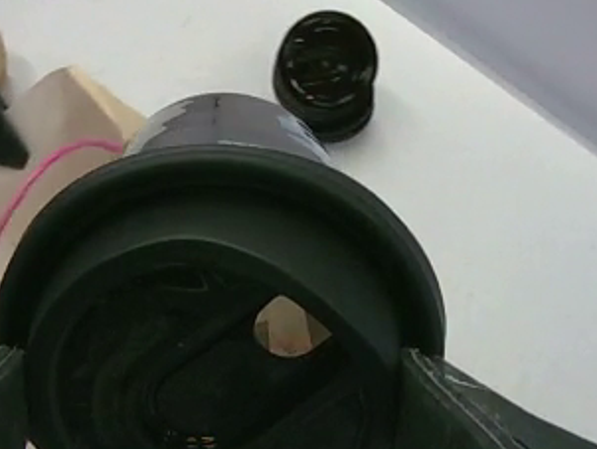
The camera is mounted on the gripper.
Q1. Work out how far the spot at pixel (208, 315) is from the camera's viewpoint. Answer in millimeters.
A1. 139

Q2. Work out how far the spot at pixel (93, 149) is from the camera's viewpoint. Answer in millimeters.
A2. 410

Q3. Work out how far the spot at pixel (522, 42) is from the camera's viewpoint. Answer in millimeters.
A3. 810

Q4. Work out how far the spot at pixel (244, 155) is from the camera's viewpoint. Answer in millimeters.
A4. 136

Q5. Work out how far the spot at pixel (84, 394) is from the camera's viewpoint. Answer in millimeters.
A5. 142

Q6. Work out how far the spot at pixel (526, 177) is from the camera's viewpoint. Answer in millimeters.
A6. 767

